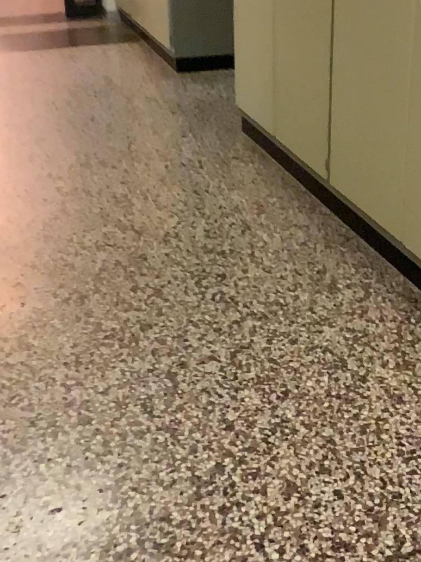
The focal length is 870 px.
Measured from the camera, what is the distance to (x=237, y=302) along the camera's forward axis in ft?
9.53

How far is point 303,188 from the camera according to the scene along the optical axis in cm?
374

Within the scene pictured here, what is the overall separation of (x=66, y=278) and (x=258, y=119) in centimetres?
151

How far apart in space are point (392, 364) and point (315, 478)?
539 millimetres

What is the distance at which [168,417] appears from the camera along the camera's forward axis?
239 centimetres

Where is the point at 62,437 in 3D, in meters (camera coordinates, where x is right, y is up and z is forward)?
(-0.39, -0.41, 2.33)

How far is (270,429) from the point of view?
233 centimetres

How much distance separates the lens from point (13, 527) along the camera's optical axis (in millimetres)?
2039

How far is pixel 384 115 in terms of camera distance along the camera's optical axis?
9.39ft

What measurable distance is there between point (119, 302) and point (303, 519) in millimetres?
1139

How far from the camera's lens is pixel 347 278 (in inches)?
119

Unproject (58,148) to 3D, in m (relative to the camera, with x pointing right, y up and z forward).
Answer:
(-0.77, 0.67, 4.34)

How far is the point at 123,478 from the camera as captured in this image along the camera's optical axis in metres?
2.18

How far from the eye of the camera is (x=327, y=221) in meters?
3.44

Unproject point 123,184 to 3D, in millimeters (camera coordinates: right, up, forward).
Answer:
(-391, 433, 3881)
